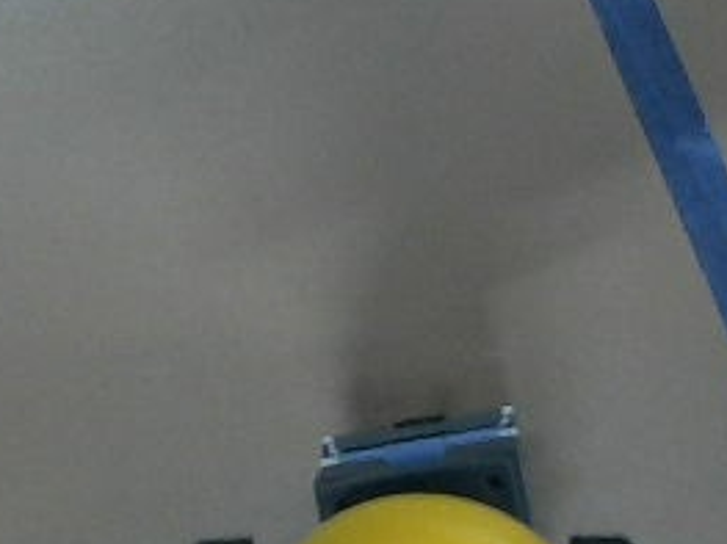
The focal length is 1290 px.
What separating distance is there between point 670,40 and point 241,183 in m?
0.08

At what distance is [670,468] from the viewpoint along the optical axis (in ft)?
0.71

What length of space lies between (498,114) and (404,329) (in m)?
0.04

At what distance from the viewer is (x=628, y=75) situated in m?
0.21

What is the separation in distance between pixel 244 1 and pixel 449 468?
0.283 ft

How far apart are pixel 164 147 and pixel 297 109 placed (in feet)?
0.08

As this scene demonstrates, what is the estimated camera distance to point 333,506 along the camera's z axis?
0.20 metres

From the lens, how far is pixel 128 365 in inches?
8.88

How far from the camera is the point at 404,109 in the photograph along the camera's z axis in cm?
21.9

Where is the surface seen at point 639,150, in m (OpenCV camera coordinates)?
(0.046, -0.020, 0.215)

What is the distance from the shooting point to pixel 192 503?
225mm

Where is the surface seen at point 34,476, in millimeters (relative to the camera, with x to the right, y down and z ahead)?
(-58, 36, 228)

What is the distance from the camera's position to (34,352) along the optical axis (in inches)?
8.94

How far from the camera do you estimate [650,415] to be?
0.22m

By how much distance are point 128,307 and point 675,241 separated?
3.70 inches

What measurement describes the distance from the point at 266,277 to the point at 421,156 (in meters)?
0.03

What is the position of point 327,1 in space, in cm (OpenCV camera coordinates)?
(-0.6, -4.7, 22.0)

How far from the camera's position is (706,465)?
216 mm
